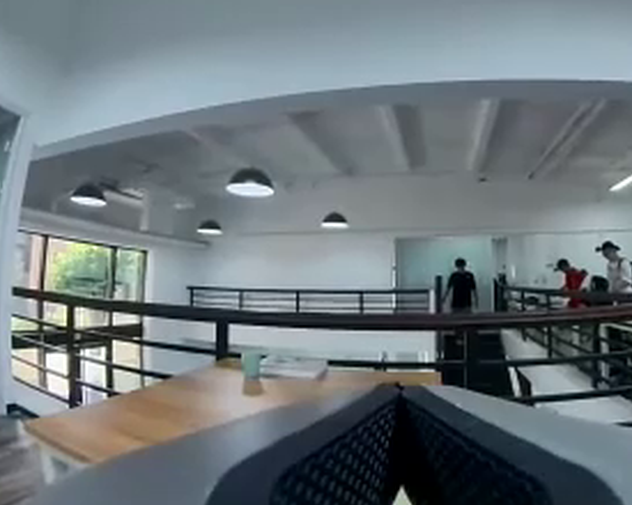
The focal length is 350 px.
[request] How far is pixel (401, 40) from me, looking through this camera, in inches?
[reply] 64.5 in
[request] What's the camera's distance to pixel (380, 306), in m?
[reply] 7.628 m
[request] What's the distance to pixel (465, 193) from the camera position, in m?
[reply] 6.910 m
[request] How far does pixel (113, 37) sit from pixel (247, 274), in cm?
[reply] 627.5 cm
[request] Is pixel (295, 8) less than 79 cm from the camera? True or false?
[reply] False
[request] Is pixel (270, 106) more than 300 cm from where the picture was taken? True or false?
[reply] False
